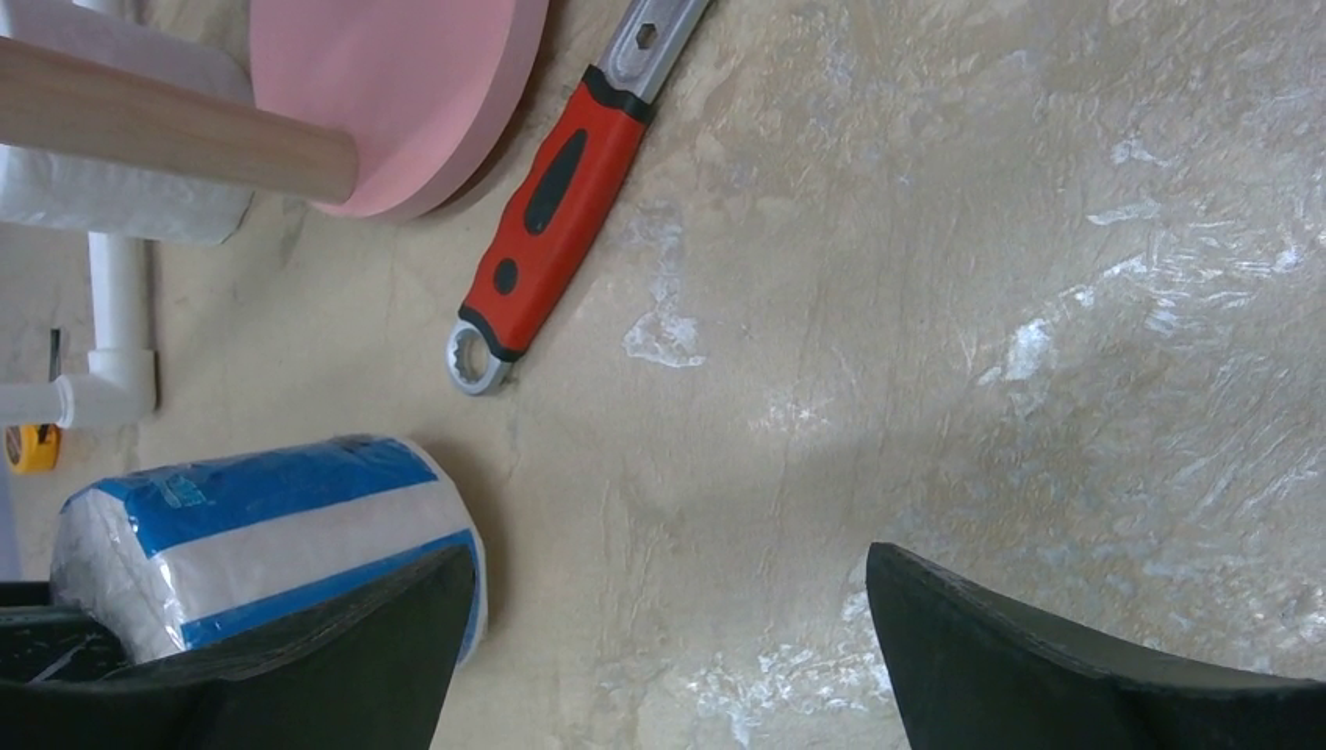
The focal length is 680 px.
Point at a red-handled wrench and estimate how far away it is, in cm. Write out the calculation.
Pixel: (559, 207)
Opposite edges: (533, 165), (609, 209)
Span in the image = √((609 − 533)² + (209 − 165)²) = 88 px
Real span ≈ 3.2 cm
Distance from the camera = focal length × real span / span in the image = 680 × 3.2 / 88 = 24.7 cm
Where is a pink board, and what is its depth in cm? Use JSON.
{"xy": [397, 71], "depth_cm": 26.0}
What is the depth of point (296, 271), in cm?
35.7
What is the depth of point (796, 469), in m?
0.211
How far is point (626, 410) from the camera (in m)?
0.245
